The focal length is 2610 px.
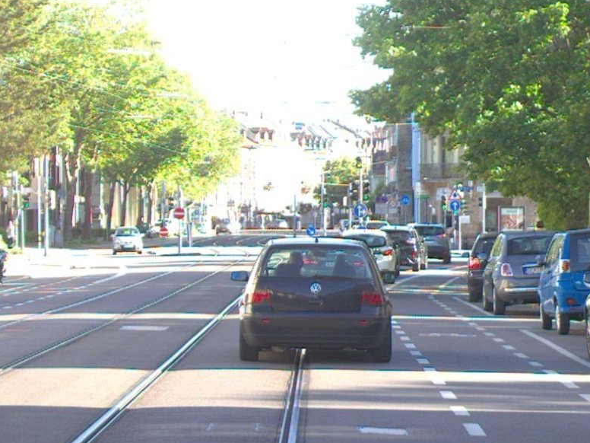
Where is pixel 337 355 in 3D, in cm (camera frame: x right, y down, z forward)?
(47, 146, 2864)

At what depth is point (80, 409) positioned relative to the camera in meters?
21.8

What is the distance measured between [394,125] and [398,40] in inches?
103

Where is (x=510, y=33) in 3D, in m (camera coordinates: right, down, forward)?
(5.17, -4.46, 62.37)

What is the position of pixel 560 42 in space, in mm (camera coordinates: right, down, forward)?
(6371, -4265, 62445)

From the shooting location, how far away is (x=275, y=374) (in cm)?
2694

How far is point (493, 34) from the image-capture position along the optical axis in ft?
213

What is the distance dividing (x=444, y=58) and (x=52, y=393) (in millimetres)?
41276

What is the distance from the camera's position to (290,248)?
28523 mm

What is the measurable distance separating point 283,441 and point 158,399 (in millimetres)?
4745

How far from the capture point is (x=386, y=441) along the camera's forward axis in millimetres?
18845

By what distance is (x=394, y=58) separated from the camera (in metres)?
67.9

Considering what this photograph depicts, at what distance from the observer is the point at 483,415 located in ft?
70.9

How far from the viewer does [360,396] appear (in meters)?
23.9

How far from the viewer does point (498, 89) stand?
63982 mm

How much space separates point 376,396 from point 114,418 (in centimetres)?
364
